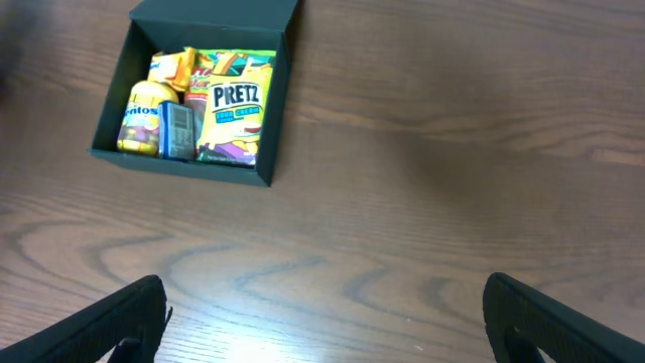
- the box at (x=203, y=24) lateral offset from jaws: 14.6 cm left
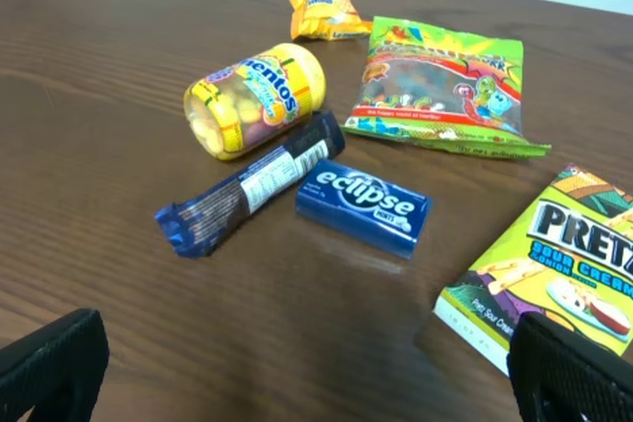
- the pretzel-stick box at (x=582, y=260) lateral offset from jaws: 14.8 cm right
